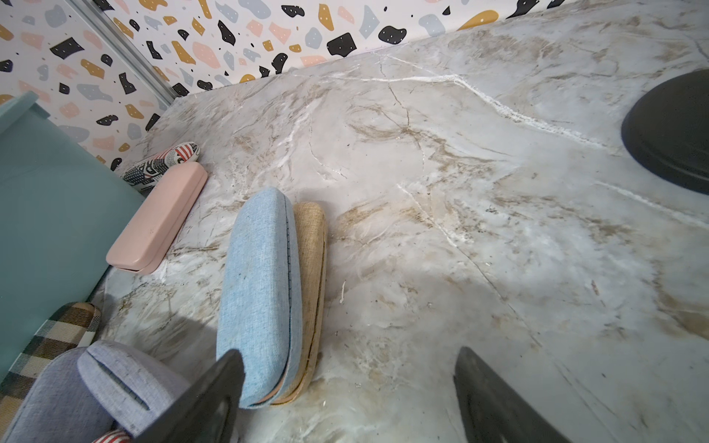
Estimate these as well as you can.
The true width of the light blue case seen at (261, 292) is 6.1cm.
